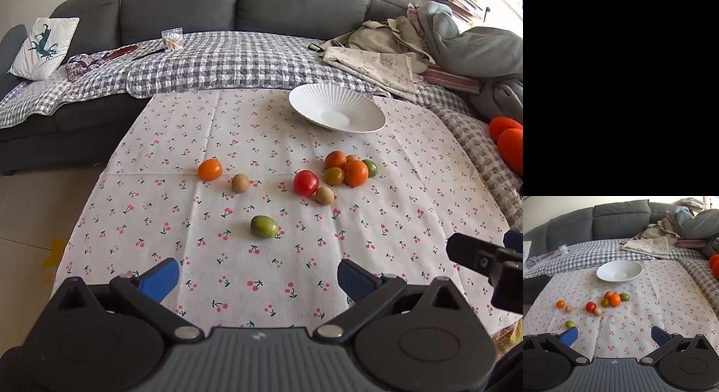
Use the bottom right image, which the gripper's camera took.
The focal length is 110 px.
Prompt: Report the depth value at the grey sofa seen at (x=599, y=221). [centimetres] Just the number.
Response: 93.2

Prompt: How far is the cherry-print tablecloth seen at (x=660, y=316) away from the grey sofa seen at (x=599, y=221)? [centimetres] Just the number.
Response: 107.9

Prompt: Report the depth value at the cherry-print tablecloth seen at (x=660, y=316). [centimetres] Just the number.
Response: 33.1

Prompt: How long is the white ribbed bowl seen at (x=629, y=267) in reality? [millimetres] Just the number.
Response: 213

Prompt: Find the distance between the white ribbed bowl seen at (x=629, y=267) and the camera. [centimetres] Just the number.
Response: 55.0

